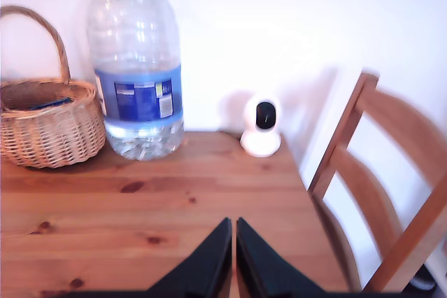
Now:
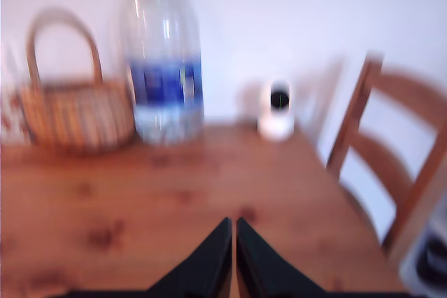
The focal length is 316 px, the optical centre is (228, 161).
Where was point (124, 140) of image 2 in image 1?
[93, 153]
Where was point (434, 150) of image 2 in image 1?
[428, 205]
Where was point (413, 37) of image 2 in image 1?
[412, 55]
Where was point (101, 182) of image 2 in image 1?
[62, 211]
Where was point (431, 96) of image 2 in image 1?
[429, 140]
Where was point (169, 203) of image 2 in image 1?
[136, 245]
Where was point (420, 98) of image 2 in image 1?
[417, 138]
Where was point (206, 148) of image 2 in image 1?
[183, 168]
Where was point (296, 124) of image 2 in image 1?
[283, 138]
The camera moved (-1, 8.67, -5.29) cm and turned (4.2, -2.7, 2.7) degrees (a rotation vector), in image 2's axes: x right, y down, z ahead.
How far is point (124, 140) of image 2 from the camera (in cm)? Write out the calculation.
Match in image 1: (93, 153)
Lens distortion: small
With the camera's turn undone = (93, 153) rotated by (-4.2, 2.7, -2.7) degrees = (110, 182)
Disparity in y = 182 - 140 = 42 px
Pixels from centre = 182 - 161 = 21 px
Depth = (focal length × move down - pixels from centre × move ahead) / disparity = (316 × 8.67 - 21 × (-5.29)) / 42 = (2739.72 - (-111.09)) / 42 = 2850.81 / 42 = 67.9 cm
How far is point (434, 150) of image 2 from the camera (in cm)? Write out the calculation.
Match in image 1: (428, 205)
Lens distortion: small
With the camera's turn undone = (428, 205) rotated by (-4.2, 2.7, -2.7) degrees = (455, 220)
Disparity in y = 220 - 150 = 70 px
Pixels from centre = 220 - 161 = 59 px
Depth = (focal length × move down - pixels from centre × move ahead) / disparity = (316 × 8.67 - 59 × (-5.29)) / 70 = (2739.72 - (-312.11)) / 70 = 3051.83 / 70 = 43.6 cm
